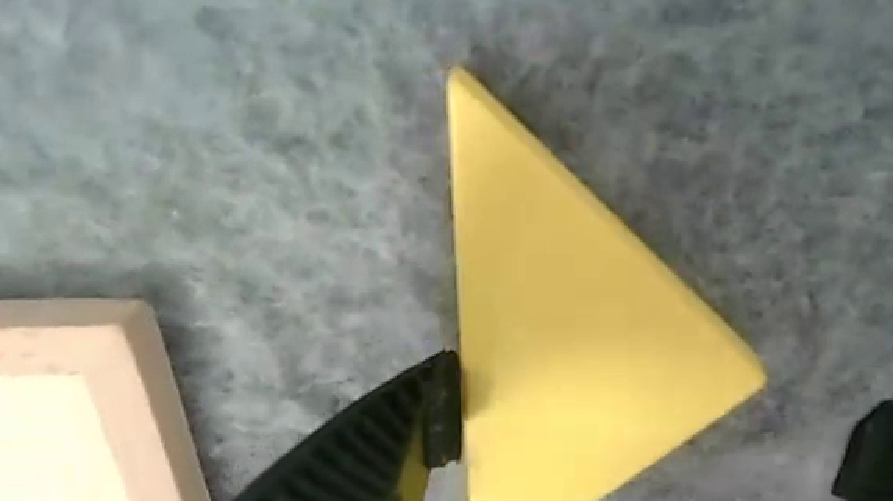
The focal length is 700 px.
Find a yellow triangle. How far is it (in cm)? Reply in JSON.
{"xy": [598, 362], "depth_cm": 11.2}
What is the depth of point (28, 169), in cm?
11.0
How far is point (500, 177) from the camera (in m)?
0.101
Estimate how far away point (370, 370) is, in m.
0.126
